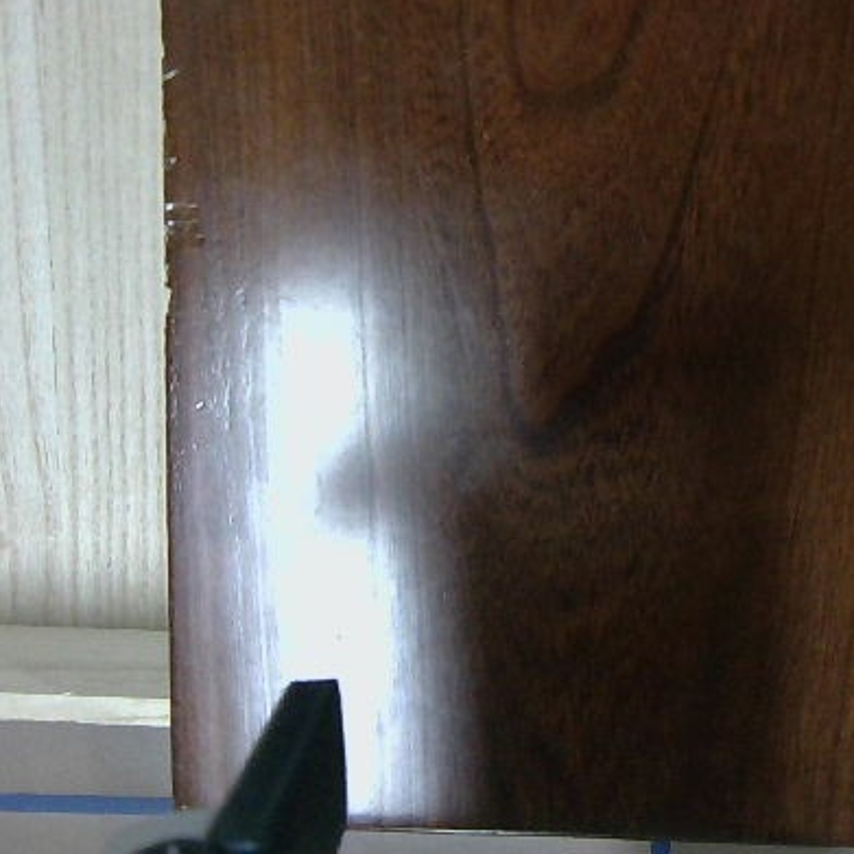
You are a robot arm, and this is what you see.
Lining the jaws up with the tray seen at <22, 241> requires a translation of 268 mm to the left and 67 mm up.
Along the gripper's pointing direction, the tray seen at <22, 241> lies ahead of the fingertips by 324 mm.
